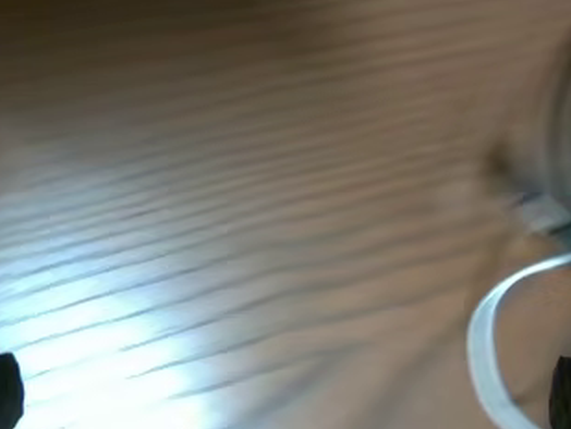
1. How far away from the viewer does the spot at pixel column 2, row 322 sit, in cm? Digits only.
14.6
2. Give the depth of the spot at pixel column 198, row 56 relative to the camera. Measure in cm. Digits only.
14.9
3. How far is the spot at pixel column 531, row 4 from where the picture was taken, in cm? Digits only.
19.1
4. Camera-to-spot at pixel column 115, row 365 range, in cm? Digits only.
16.1
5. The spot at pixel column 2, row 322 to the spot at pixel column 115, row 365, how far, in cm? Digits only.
3.1
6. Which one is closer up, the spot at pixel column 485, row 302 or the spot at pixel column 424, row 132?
spot at pixel column 424, row 132
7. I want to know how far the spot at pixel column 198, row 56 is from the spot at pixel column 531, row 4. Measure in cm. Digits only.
11.4
